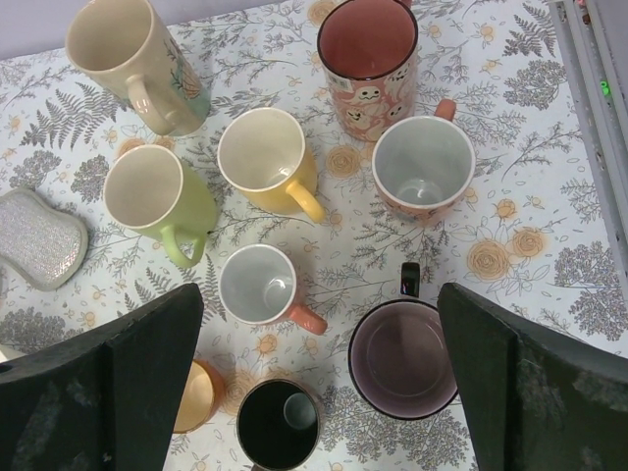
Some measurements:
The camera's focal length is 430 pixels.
Should the purple mug at <399, 362> go left or right, in this view, to end up in line with the gripper? Answer: left
For reaching the purple mug at <399, 362>, does the pink ghost-print mug at <368, 33> go up or down in the picture? Answer: down
In the frame, are the gripper jaws left or right of the pink ghost-print mug at <368, 33>? Answer: left
